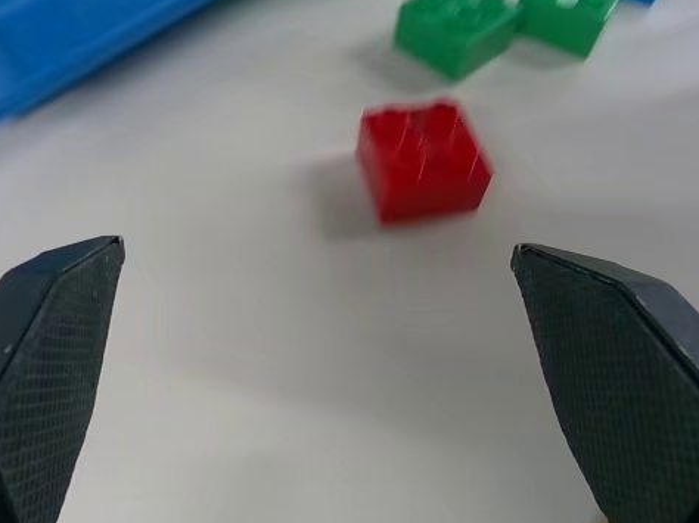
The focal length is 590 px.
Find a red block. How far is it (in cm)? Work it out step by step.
Position in the image: (426, 168)
Edges: (363, 170), (480, 149)
Span in the image = sqrt((480 - 363)^2 + (170 - 149)^2) = 119 px
Actual span: about 3.7 cm
Distance = focal length * actual span / span in the image = 590 * 3.7 / 119 = 18.3 cm
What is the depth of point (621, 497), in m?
0.072
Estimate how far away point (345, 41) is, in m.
0.238
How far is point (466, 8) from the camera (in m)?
0.218
